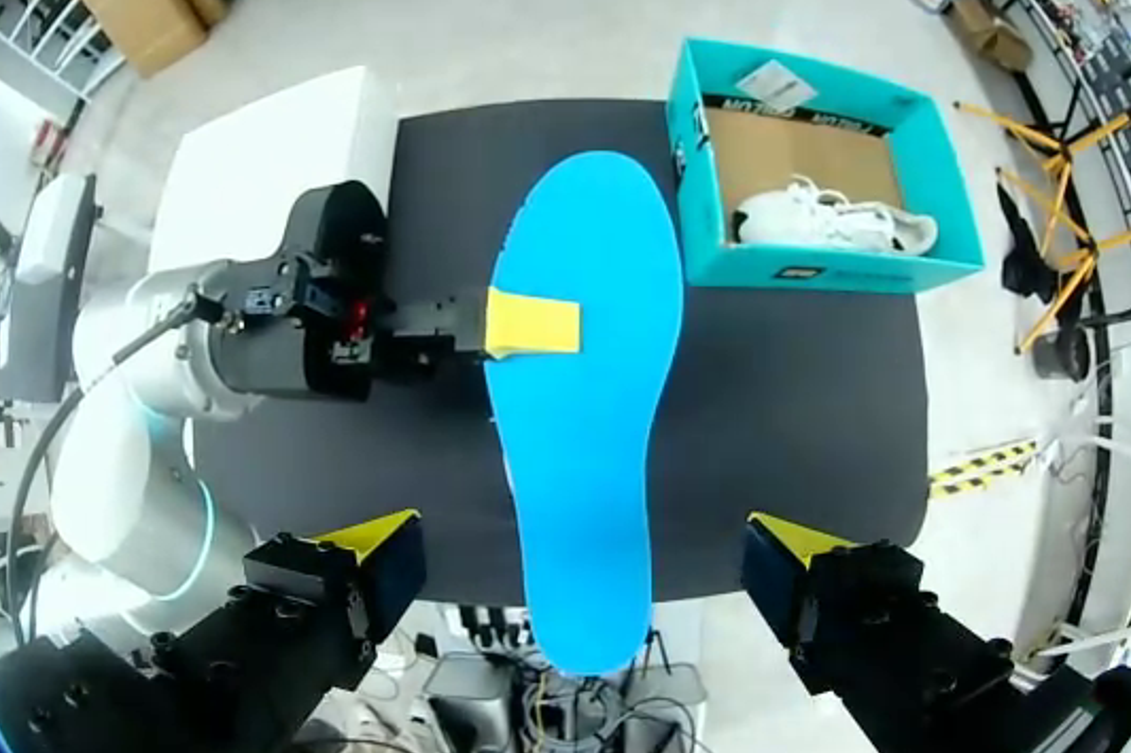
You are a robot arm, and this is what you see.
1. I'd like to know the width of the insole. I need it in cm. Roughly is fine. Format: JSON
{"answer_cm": 7}
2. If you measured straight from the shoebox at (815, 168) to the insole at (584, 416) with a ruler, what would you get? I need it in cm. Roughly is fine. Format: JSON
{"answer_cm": 60}
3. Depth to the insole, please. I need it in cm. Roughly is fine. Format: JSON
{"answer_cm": 19}
